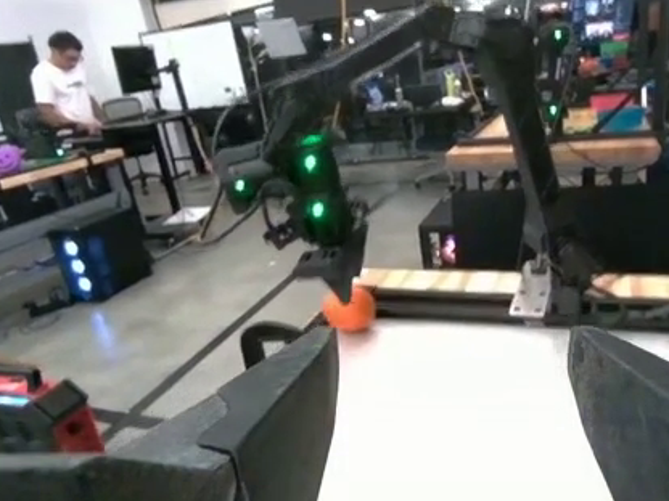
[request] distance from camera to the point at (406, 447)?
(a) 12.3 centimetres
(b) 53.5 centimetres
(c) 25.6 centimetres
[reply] b
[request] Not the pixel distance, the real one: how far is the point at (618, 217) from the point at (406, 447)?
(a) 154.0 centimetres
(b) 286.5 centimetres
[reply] a
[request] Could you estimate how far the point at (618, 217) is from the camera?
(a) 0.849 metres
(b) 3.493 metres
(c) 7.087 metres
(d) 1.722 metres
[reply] d
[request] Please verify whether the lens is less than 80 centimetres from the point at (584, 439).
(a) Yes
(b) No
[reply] a
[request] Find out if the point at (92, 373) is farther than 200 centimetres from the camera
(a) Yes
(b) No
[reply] a
